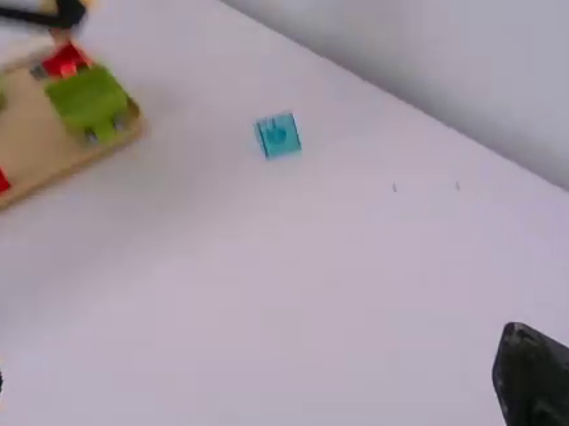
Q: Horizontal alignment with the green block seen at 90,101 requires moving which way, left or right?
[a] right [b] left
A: [b] left
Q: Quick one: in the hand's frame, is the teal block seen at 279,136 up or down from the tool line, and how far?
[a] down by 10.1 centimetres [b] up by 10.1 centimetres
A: [a] down by 10.1 centimetres
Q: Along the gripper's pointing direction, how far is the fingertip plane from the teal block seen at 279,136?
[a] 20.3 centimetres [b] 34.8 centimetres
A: [b] 34.8 centimetres
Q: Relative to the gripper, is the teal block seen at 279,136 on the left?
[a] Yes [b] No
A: [b] No
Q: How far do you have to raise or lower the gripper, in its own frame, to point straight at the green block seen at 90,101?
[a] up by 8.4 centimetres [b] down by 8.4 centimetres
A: [b] down by 8.4 centimetres
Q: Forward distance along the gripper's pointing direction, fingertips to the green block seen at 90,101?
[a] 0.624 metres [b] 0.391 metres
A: [b] 0.391 metres
